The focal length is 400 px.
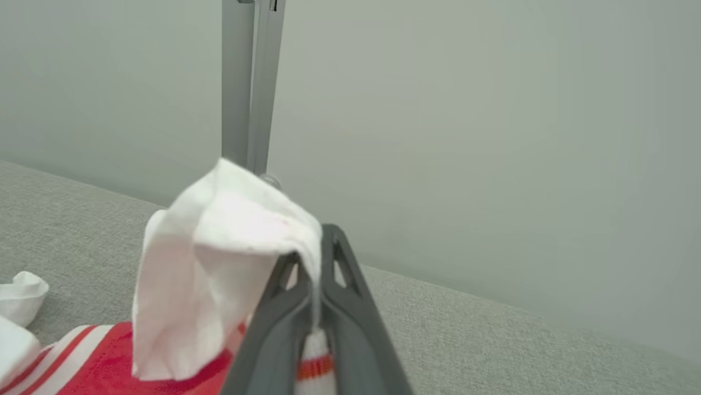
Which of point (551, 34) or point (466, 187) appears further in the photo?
point (466, 187)

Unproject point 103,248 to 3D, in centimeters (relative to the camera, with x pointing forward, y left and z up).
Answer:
(25.6, 17.2, -3.6)

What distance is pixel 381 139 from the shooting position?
0.53 metres

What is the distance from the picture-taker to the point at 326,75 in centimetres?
48.7

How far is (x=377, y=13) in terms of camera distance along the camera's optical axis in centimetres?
44.2

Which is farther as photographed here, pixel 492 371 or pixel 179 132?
pixel 179 132

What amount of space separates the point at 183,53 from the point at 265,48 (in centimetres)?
11.7

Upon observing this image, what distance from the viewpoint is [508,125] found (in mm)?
494

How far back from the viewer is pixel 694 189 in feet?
1.67

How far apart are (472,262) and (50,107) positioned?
0.70m

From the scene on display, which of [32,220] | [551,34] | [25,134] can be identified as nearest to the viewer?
[32,220]

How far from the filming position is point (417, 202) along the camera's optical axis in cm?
57.1

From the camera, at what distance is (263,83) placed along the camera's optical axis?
504 mm

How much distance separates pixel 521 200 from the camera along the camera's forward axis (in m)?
0.55

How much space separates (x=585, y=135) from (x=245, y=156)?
431mm

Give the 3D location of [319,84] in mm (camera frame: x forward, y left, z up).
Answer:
(495, 38, 140)

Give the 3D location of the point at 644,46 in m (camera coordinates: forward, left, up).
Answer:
(0.430, -0.295, 0.152)

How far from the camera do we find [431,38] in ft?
1.48

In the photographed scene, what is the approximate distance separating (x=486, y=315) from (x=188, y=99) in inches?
18.13

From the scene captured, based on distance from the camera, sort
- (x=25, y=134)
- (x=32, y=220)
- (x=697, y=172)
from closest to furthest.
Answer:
(x=32, y=220)
(x=697, y=172)
(x=25, y=134)

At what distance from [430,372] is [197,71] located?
45.8cm

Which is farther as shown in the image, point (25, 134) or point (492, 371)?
point (25, 134)

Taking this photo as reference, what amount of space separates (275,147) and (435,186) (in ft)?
0.74
